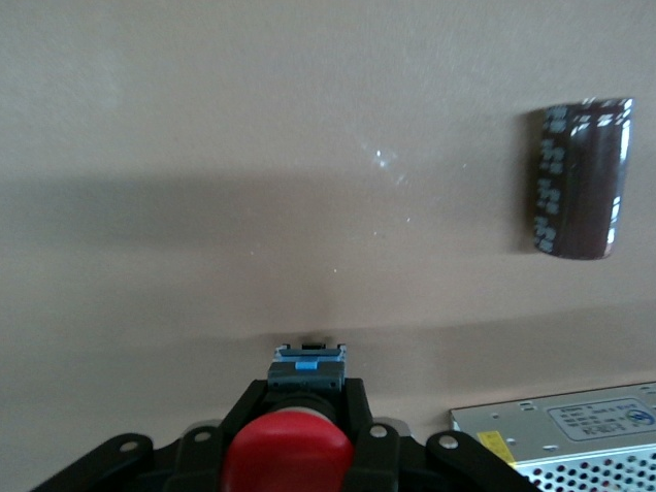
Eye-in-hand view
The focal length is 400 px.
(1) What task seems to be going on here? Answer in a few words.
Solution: Possibly picking up or sorting parts
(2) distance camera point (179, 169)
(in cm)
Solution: About 16.7 cm.
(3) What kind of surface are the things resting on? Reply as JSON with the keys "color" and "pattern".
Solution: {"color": "beige-grey", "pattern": "plain"}
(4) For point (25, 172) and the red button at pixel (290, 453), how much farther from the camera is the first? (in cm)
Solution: About 6.0 cm.
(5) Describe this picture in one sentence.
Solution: A black gripper with a red rounded part reaches over a plain surface that holds a dark brown cylinder with pale printing and a silver metal box with round holes and a label.
